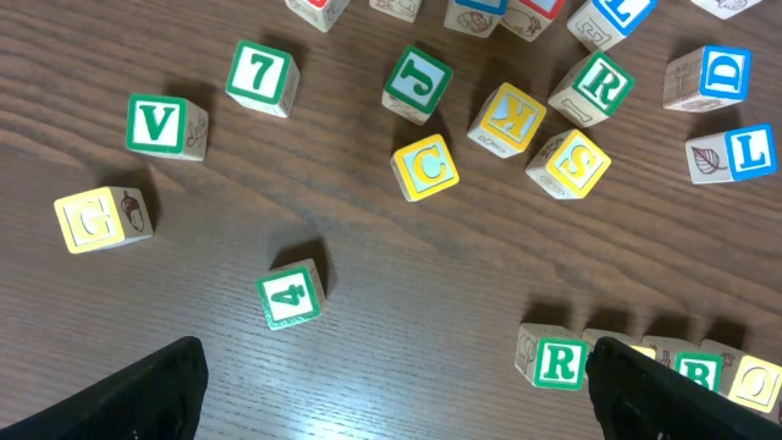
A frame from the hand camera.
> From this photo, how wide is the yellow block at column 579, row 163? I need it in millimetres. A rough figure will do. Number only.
30
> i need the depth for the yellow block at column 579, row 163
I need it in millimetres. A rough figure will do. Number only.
229
